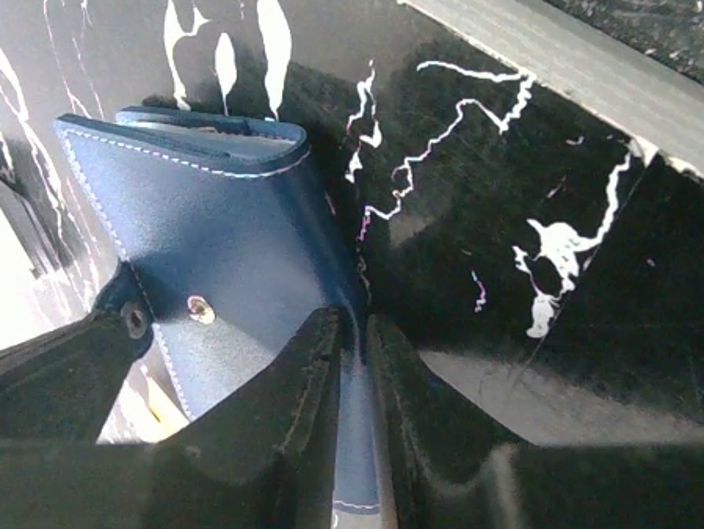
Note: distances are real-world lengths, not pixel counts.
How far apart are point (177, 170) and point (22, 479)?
11.1 cm

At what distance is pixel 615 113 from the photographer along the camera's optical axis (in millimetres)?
83

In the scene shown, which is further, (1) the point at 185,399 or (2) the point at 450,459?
(1) the point at 185,399

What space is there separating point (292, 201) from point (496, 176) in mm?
42

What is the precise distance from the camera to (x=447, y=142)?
105 mm

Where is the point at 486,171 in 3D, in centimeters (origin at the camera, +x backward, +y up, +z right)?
(-10.3, 1.4, 2.1)

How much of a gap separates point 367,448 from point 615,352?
0.08 m

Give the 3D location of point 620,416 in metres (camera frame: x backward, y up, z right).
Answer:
(-0.111, -0.025, 0.044)

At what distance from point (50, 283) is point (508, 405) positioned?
0.34 metres

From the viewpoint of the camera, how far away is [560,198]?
0.313 ft

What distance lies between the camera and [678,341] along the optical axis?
0.310ft

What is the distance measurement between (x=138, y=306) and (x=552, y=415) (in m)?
0.11

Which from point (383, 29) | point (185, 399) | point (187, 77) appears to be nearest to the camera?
point (383, 29)

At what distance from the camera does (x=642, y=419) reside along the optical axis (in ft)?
0.35

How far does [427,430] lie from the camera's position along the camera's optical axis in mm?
82

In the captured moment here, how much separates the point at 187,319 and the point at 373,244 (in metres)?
0.07

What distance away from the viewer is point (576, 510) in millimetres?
31

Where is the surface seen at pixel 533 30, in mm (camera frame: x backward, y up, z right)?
(-90, 32, 25)

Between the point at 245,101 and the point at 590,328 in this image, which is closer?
the point at 590,328

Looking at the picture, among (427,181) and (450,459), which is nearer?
(450,459)

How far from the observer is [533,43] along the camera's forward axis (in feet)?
0.29

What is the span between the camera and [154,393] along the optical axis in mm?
319

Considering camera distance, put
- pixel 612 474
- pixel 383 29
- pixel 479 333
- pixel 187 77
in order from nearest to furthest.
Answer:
pixel 612 474 < pixel 383 29 < pixel 479 333 < pixel 187 77
